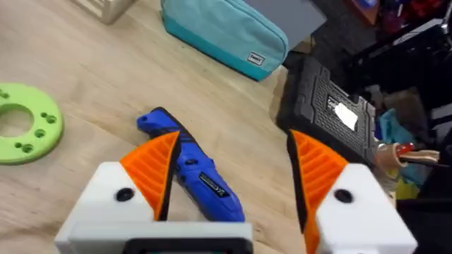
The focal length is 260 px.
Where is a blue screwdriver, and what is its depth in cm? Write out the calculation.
Position in the image: (191, 166)
Opposite edges: (178, 178), (208, 156)
Span in pixels = sqrt((208 - 178)^2 + (178 - 156)^2) = 37 px
Real span: about 4.8 cm
Depth = focal length * real span / span in pixels = 260 * 4.8 / 37 = 33.7 cm
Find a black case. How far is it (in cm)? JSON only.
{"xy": [332, 106], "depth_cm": 51.1}
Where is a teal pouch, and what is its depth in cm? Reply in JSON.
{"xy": [226, 32], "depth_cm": 43.0}
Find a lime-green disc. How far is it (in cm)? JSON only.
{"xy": [25, 123], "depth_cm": 29.2}
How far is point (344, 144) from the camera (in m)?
0.49
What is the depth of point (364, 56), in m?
2.41
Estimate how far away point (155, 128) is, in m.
0.34
